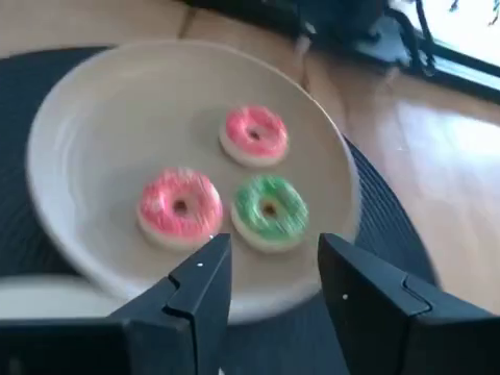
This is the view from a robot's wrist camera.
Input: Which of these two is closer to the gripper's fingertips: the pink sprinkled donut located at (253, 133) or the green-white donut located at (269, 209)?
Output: green-white donut
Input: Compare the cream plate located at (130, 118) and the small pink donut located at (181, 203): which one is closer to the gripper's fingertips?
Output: small pink donut
